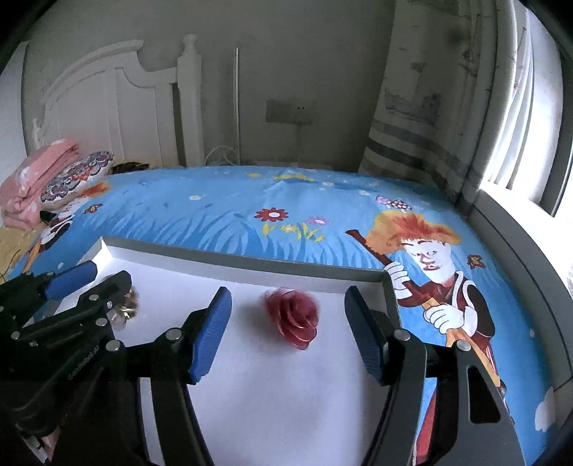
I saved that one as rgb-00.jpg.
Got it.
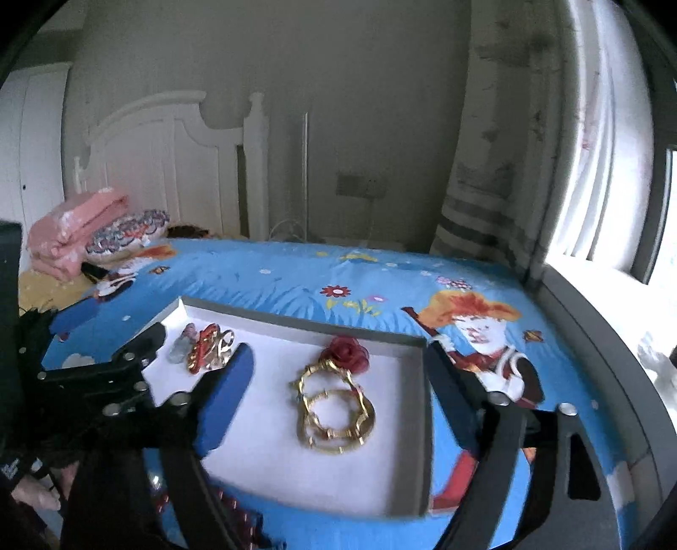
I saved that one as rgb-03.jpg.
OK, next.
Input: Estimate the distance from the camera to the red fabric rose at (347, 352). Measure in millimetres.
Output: Approx. 231 mm.
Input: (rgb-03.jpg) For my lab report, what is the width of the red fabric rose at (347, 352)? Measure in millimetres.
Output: Approx. 42 mm.
